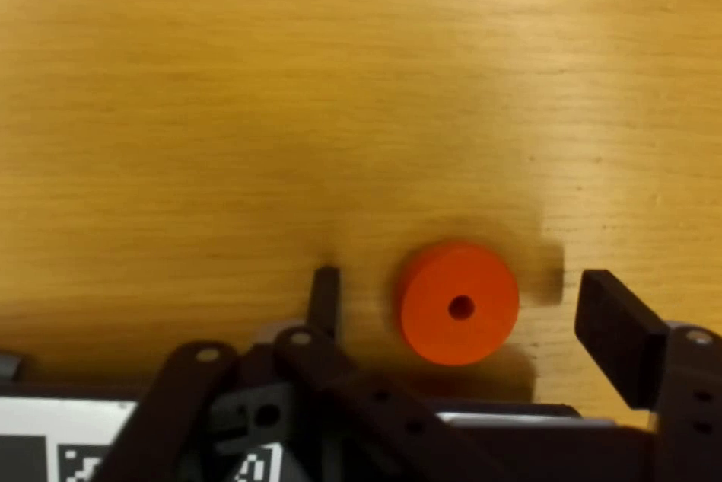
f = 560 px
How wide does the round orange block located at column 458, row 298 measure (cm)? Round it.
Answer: roughly 4 cm
